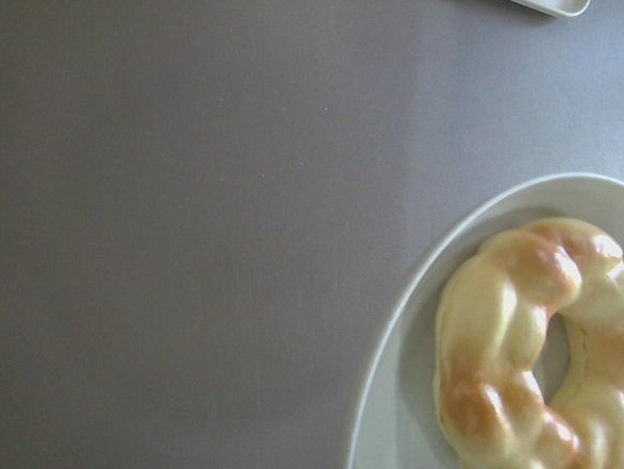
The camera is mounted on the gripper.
The point at (32, 465) and the point at (484, 135): which of them is farther from the lens?
I think the point at (484, 135).
Work out how far the point at (155, 305) is from the camera's viewpoint.
Estimated at 275 millimeters.
As seen in the photo, which lies farther from the camera: the point at (437, 194) or the point at (35, 211)?
The point at (437, 194), it's more distant.
What is the depth value of the point at (115, 431)?
Somewhere near 264 millimeters.
